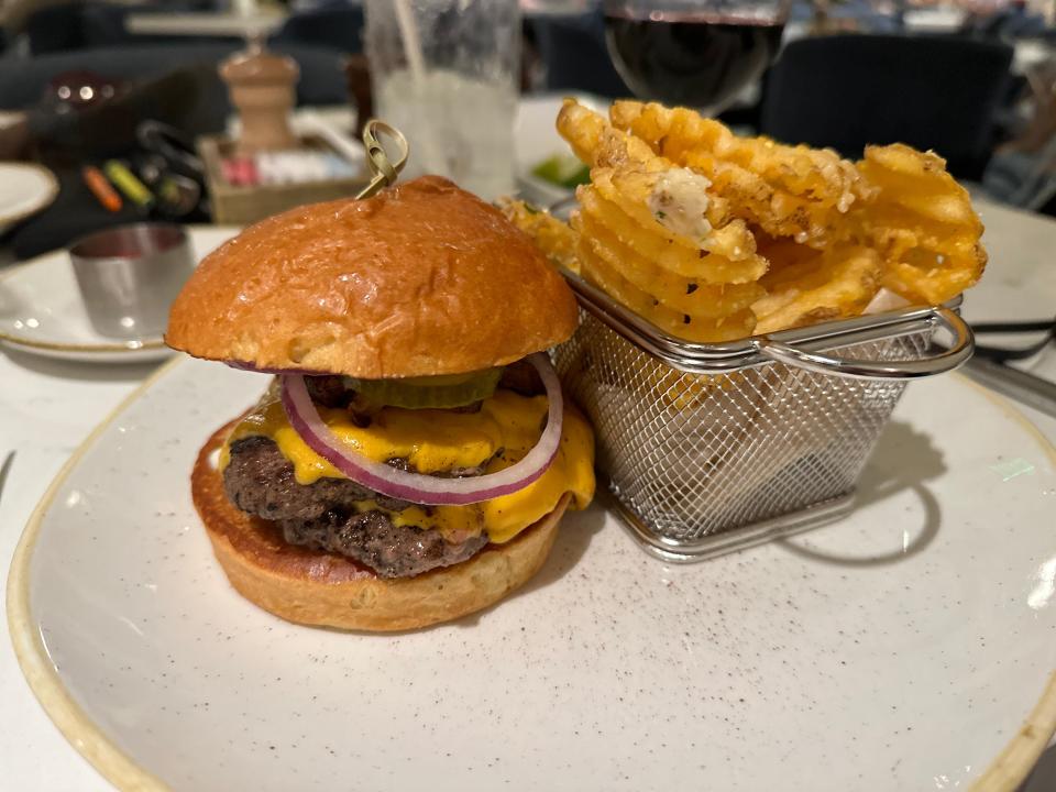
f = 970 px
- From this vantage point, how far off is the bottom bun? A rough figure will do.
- That's 26 centimetres.
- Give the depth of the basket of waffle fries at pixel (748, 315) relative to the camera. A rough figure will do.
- It's 27 centimetres away.
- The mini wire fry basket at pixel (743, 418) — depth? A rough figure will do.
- Somewhere near 29 centimetres.
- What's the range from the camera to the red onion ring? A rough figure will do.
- 26 centimetres or so.
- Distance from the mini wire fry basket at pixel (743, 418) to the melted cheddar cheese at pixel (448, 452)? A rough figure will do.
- Around 9 centimetres, point to point.
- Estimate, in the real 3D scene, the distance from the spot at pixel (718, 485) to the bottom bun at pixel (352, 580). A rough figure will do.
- Somewhere around 11 centimetres.
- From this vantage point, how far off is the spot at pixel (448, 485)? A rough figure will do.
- 26 centimetres or so.
